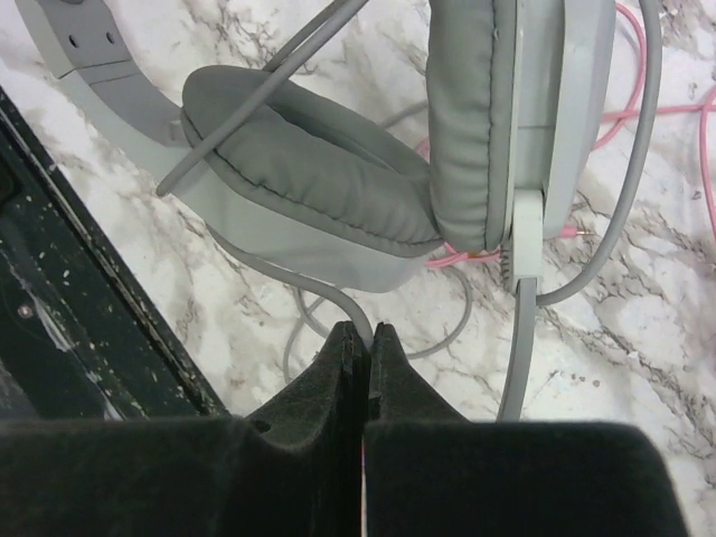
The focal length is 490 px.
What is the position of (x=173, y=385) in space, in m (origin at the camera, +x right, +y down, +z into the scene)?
(-0.159, 0.102, 0.431)

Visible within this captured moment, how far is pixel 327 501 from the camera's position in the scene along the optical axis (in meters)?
0.053

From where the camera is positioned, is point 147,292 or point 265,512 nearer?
point 265,512

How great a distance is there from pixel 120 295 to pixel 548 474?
0.457 meters

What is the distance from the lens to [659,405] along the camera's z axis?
377 millimetres

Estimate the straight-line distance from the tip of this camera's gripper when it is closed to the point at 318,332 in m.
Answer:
0.266

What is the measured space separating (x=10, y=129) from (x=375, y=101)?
0.315 m

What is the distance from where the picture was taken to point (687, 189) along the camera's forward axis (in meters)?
0.359

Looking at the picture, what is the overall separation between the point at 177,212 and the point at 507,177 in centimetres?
34.6

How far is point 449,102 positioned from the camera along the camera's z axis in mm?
126

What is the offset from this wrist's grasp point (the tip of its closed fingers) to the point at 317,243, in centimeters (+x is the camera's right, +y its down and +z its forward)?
(-1.8, -2.8, 2.0)

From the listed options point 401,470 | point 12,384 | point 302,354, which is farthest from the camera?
point 12,384

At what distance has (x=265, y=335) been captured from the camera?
16.40 inches

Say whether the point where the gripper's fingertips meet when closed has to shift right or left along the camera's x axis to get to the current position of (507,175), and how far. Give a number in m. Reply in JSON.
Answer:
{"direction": "right", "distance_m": 0.037}

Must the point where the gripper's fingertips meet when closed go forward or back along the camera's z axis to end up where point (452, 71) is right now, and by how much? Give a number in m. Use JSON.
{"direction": "back", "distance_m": 0.027}

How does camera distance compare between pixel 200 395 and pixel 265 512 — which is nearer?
pixel 265 512

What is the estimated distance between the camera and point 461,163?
0.434 ft

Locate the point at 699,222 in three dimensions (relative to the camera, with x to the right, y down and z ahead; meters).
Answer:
(0.267, -0.036, 0.360)

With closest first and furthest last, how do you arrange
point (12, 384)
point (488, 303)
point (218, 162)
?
point (218, 162) → point (488, 303) → point (12, 384)

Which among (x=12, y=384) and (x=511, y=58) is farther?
(x=12, y=384)

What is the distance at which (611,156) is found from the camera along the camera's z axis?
14.36 inches

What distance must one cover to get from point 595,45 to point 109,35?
0.556ft

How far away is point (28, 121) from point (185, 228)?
16.4 centimetres

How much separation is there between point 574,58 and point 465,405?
1.092 ft

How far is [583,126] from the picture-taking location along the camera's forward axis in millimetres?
118

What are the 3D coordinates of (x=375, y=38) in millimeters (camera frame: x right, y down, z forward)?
(14, -181, 382)

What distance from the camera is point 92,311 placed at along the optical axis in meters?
0.435
